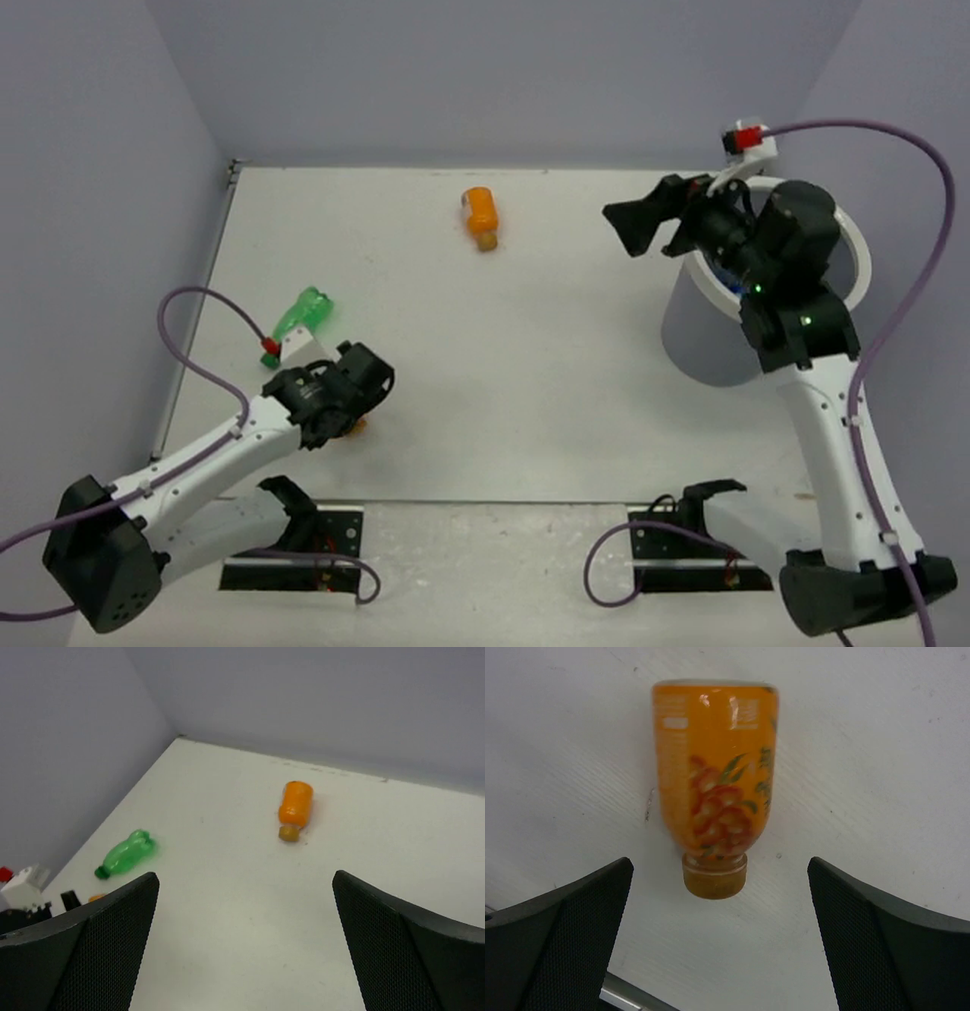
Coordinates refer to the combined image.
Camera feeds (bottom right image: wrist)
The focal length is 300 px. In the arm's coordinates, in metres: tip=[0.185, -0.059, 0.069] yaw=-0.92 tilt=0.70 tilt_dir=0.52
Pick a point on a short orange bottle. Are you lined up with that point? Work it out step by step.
Short orange bottle: pixel (712, 783)
Going straight down, the gripper lands at: (714, 872)
Error right in the picture: about -0.002 m
Error up in the picture: about 0.047 m
Picture right, in the arm's axes = (cos(yaw), sin(yaw)) = (cos(-0.92), sin(-0.92)) = (0.606, -0.796)
Picture up, in the arm's axes = (-sin(yaw), cos(yaw)) = (0.796, 0.606)
Move = error right * picture right + error up * picture up = -0.002 * (0.606, -0.796) + 0.047 * (0.796, 0.606) = (0.036, 0.030) m
New position = tip + move = (0.185, -0.059) + (0.036, 0.030) = (0.221, -0.029) m
Distance to move = sqrt(0.036^2 + 0.030^2) = 0.047 m
Lined up (within 0.02 m)? 0.047 >= 0.02, so no
